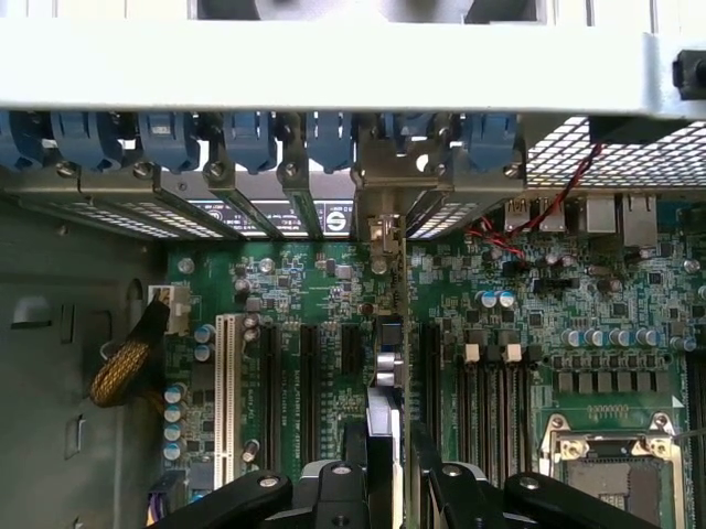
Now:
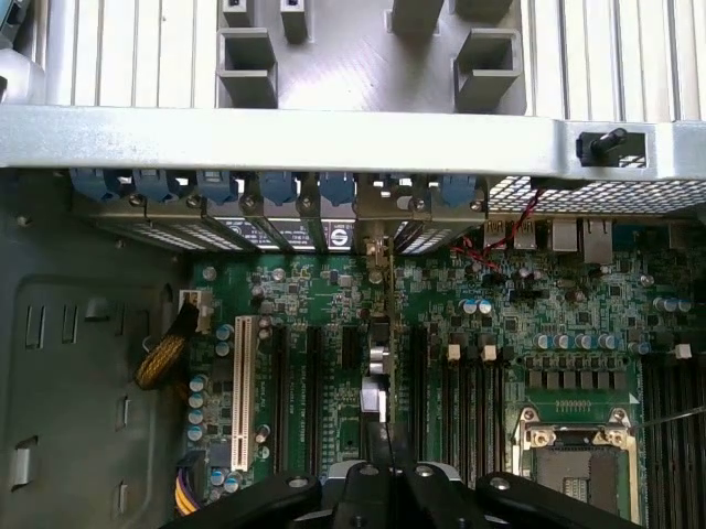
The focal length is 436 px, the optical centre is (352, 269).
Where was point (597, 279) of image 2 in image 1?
[634, 265]
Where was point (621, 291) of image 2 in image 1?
[662, 279]
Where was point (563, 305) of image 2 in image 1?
[595, 296]
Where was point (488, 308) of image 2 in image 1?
[510, 300]
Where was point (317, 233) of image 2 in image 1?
[309, 214]
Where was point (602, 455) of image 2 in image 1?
[643, 468]
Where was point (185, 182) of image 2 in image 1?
[131, 145]
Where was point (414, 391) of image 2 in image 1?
[425, 398]
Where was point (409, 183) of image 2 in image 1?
[427, 140]
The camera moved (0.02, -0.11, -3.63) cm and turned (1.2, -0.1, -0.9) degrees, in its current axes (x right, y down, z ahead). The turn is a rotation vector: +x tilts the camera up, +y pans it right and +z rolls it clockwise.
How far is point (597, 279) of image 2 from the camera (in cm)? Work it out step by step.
Same point in image 1: (634, 265)
Lens distortion: small
Without the rotation = (634, 265) rotated by (-1.2, 0.1, 0.9) degrees = (635, 279)
Shift in x = 635 - 597 = 38 px
Pixels from centre = 635 - 352 = 283 px
Depth = (focal length * move right - pixels from centre * move ahead) / shift = (436 * 0.02 - 283 * (-3.63)) / 38 = (8.72 - (-1027.29)) / 38 = 1036.01 / 38 = 27.3 cm
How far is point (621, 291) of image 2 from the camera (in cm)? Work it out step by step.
Same point in image 1: (662, 279)
Lens distortion: small
Without the rotation = (662, 279) rotated by (-1.2, 0.1, 0.9) degrees = (663, 293)
Shift in x = 663 - 621 = 42 px
Pixels from centre = 663 - 352 = 311 px
Depth = (focal length * move right - pixels from centre * move ahead) / shift = (436 * 0.02 - 311 * (-3.63)) / 42 = (8.72 - (-1128.93)) / 42 = 1137.65 / 42 = 27.1 cm
